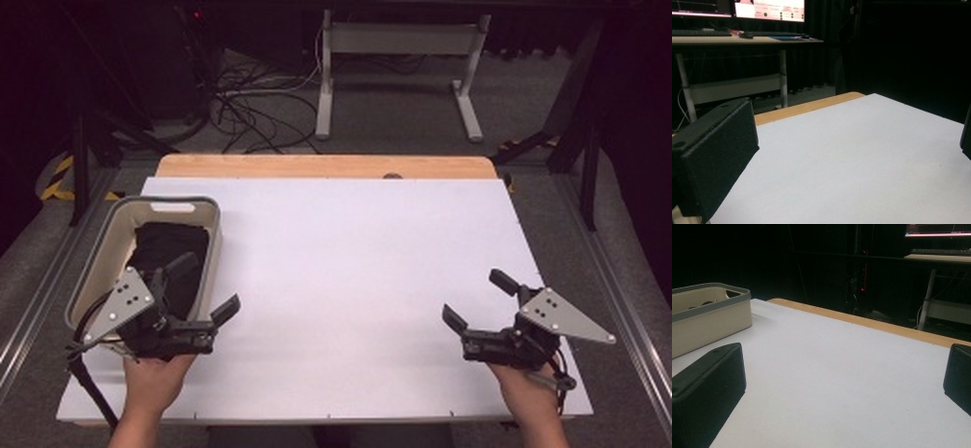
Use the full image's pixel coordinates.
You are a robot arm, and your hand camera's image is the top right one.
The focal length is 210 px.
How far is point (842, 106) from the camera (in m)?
0.641
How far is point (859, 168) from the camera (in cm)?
37.4
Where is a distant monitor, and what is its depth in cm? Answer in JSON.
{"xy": [770, 9], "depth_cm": 163.8}
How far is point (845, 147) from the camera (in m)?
0.434
